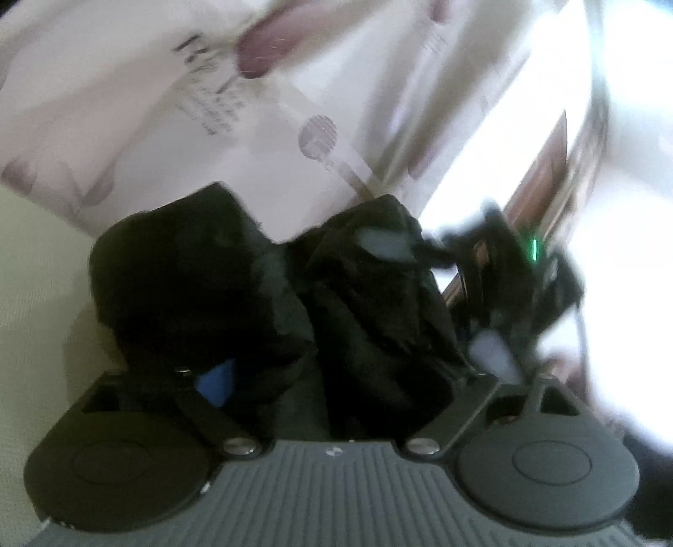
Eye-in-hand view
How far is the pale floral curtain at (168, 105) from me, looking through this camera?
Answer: 29.0 centimetres.
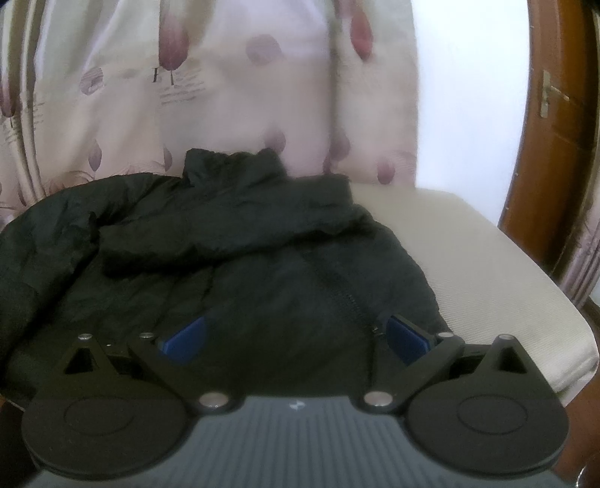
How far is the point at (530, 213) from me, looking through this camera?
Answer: 77.7 centimetres.
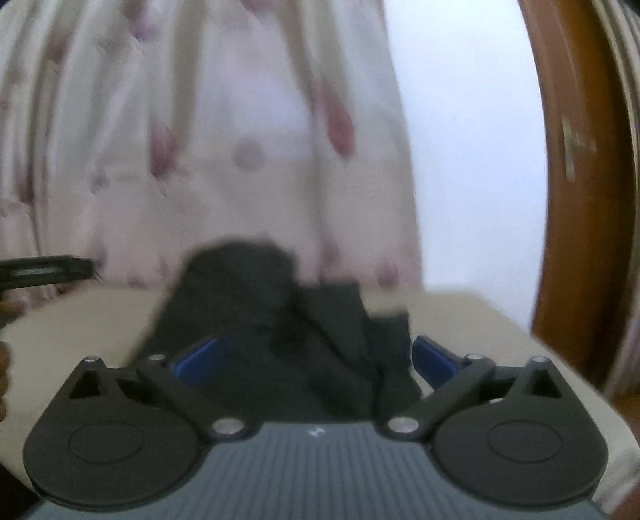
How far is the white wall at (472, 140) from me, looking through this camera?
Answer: 60.9 centimetres.
